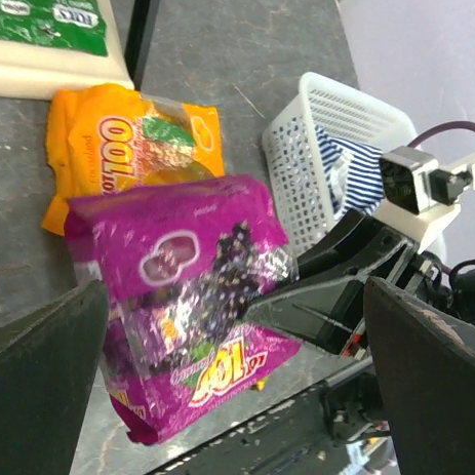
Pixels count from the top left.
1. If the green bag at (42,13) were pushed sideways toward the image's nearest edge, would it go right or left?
left
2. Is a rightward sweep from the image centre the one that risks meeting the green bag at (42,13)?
no
